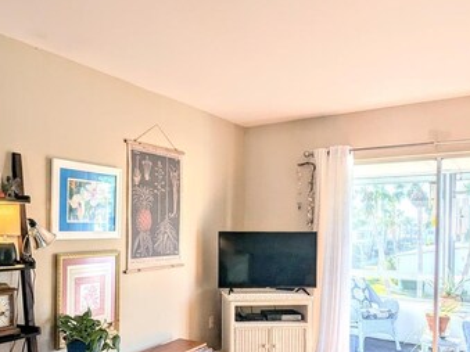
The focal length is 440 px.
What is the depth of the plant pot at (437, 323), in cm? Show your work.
Edge pixels: (425, 318), (451, 318)
Physical span ≈ 23.5 cm
Apparent span = 451 − 425 = 26 px
Depth = focal length × physical span ÷ apparent span = 440 × 23.5 ÷ 26 = 397.7 cm
